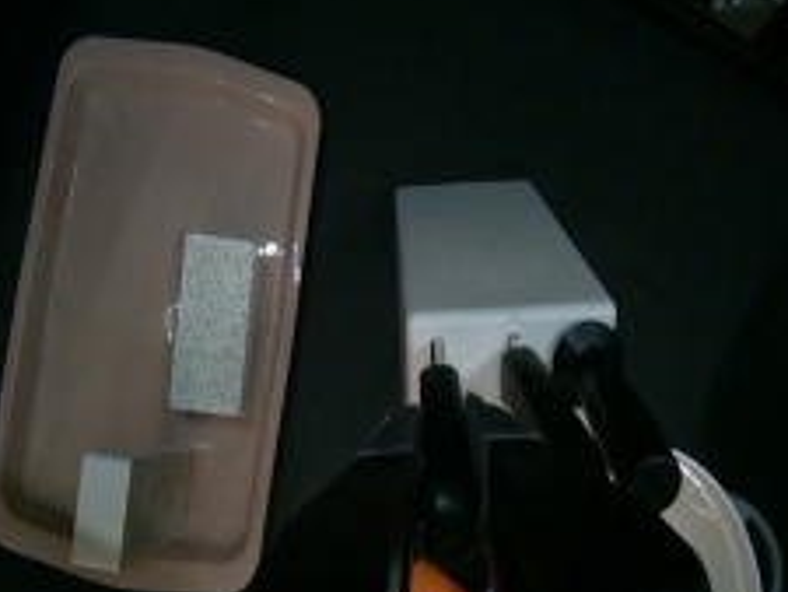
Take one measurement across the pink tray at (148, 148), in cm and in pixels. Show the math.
Real span ≈ 15.3 cm
Edges: (17, 295), (287, 338)
Span in pixels = √((287 − 17)² + (338 − 295)²) = 273 px
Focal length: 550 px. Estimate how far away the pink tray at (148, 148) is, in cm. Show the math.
Distance = focal length × real span / span in pixels = 550 × 15.3 / 273 = 30.8 cm
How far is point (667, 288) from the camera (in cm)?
33.1
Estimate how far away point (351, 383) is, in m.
0.322
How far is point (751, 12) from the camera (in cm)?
31.4
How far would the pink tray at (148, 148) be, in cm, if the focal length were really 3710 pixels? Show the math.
Distance = focal length × real span / span in pixels = 3710 × 15.3 / 273 = 207.9 cm
